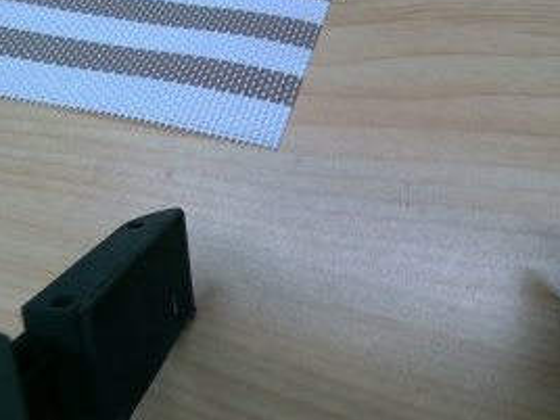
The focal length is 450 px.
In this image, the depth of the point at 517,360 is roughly 9.1 cm.
